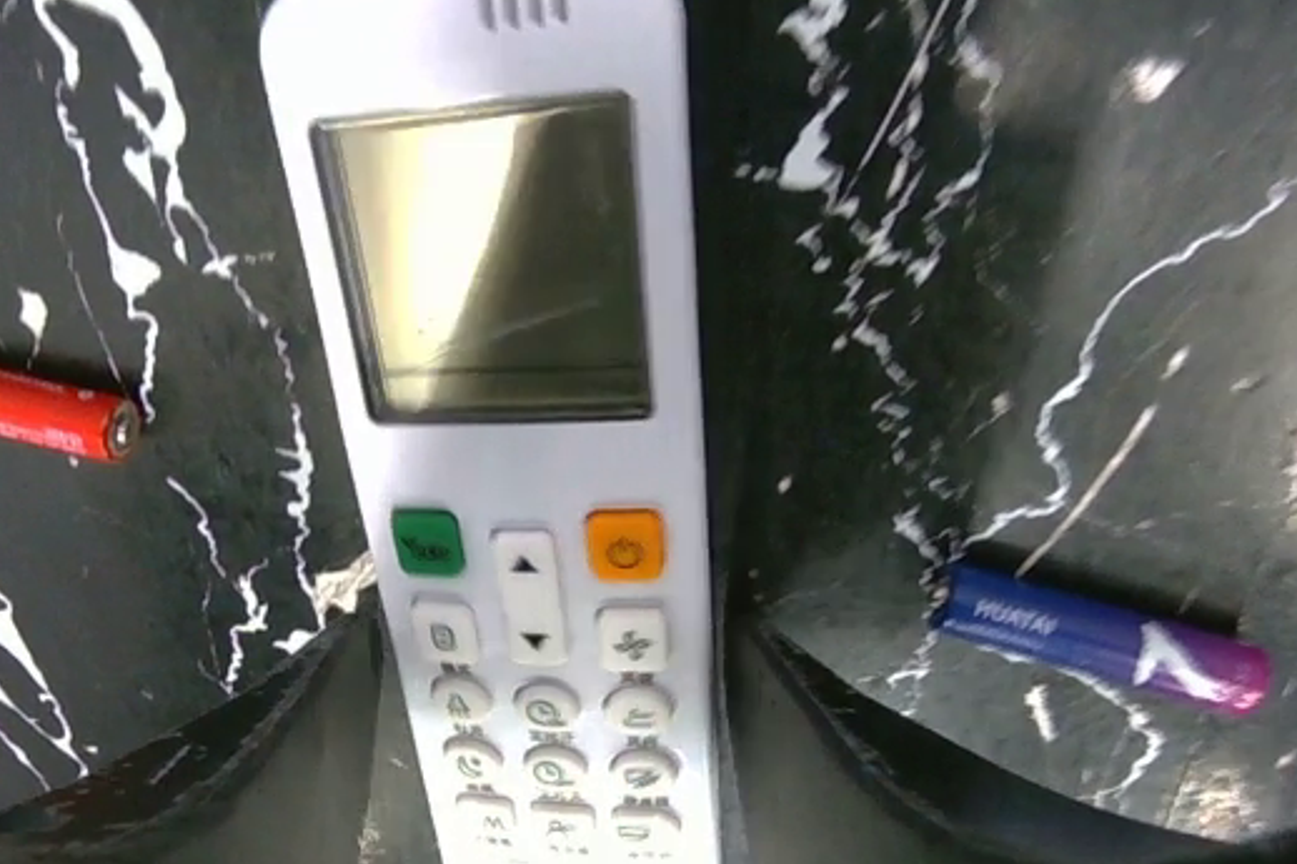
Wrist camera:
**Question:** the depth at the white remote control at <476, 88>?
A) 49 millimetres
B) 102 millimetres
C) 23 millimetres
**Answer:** B

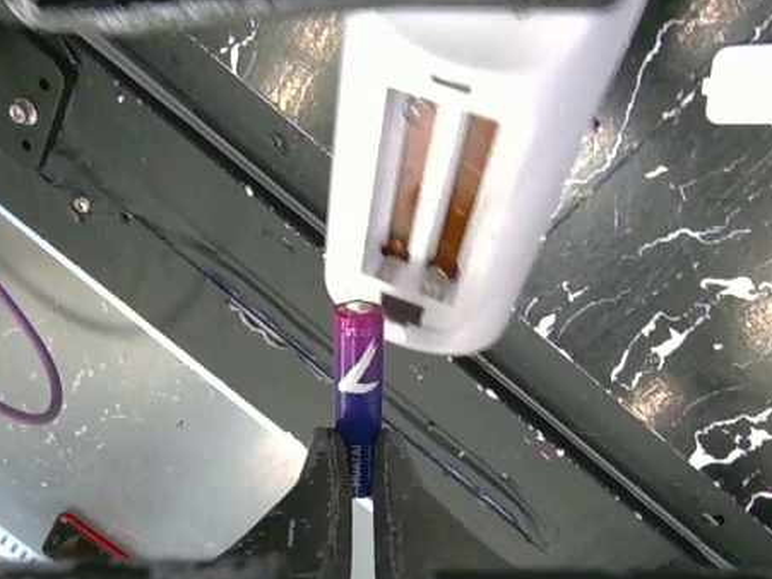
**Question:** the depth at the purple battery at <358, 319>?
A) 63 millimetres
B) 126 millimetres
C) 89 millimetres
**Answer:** B

